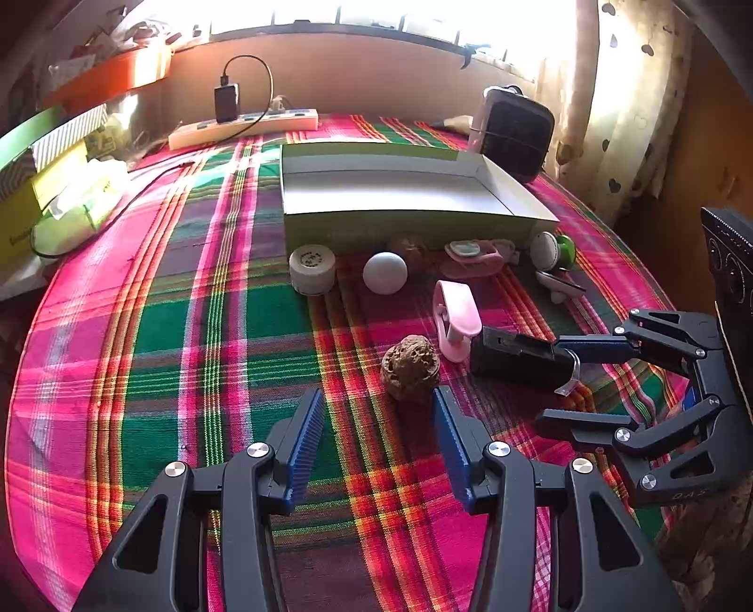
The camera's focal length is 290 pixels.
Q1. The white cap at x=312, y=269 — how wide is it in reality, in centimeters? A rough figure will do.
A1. roughly 3 centimeters

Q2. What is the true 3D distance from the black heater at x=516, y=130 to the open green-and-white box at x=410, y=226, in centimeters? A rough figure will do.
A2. Around 28 centimeters.

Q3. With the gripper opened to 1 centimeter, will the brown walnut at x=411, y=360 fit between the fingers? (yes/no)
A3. No.

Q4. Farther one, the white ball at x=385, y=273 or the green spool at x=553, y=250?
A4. The green spool is deeper.

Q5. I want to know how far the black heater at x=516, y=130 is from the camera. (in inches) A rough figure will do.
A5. Estimated at 12 inches.

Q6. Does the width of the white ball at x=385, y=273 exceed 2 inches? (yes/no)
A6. No.

